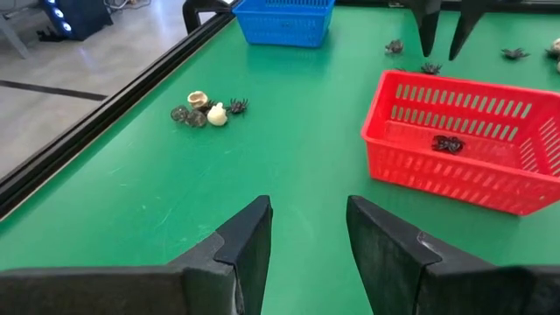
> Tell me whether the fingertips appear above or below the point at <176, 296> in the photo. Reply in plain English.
In the photo, the fingertips are above the point at <176, 296>.
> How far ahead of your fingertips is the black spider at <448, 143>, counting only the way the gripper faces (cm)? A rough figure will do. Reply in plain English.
Around 17 cm forward.
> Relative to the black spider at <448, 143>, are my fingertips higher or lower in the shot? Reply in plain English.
The fingertips are lower in the shot.
